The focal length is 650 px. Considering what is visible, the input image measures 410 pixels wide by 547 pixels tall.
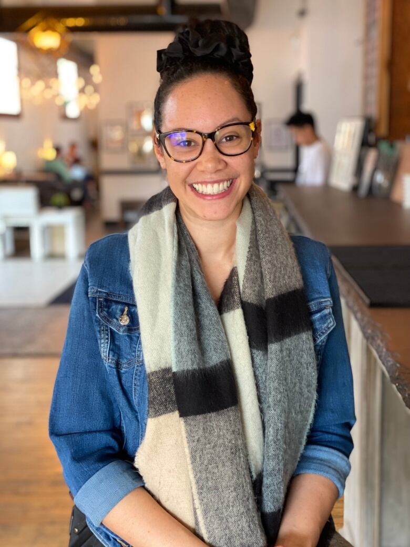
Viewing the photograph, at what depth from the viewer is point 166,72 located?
4.00ft

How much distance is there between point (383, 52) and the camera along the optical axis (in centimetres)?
609

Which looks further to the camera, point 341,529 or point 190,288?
point 341,529

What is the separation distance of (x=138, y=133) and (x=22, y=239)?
283cm

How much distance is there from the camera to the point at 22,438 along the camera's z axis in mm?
3344

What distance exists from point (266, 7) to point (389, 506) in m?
9.14

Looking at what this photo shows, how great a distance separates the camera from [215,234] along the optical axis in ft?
4.26

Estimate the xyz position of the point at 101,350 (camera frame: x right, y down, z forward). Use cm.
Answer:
(-19, 14, 120)

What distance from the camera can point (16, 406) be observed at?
12.3ft

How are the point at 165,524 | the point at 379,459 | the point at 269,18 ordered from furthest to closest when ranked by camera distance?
the point at 269,18 > the point at 379,459 > the point at 165,524

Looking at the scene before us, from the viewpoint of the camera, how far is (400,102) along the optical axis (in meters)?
6.10

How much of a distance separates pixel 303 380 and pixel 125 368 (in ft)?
1.09

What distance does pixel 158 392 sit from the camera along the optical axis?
1.15 m

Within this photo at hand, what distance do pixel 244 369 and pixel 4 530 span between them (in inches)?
71.4

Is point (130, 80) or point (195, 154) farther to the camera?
point (130, 80)

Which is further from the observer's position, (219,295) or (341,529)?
(341,529)

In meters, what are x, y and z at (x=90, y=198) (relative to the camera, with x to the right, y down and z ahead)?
(-2.71, -1.77, 15.42)

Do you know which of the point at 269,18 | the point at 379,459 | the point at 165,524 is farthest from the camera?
the point at 269,18

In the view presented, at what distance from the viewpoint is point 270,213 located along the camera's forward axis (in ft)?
4.34

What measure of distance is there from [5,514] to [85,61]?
1756 centimetres

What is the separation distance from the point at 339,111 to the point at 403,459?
7.01 m

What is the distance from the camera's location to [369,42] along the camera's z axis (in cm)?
702

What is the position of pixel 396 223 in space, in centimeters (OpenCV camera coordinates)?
(87, -22, 295)
